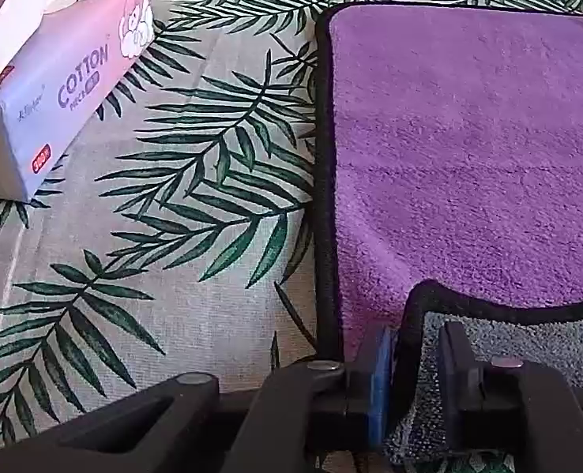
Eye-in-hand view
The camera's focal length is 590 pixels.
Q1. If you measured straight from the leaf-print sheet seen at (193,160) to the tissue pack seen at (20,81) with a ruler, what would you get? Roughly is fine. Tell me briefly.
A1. Around 0.09 m, point to point.

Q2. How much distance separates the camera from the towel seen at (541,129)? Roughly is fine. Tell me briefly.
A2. Estimated at 0.27 m.

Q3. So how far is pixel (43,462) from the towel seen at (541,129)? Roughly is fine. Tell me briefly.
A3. approx 0.27 m

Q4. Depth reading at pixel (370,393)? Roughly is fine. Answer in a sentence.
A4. It's about 0.10 m away.

